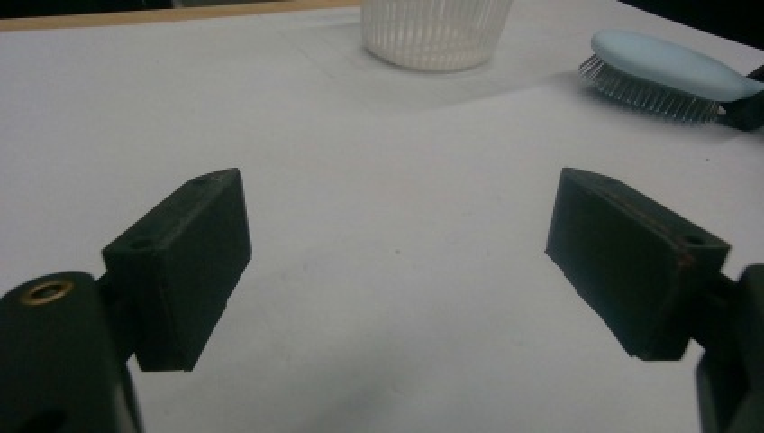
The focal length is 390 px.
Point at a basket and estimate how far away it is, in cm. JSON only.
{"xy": [436, 31], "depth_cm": 30.1}
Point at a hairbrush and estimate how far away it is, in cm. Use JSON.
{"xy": [667, 73], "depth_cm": 29.9}
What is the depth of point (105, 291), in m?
0.068
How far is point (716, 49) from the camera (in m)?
0.458
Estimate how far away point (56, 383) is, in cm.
4.9
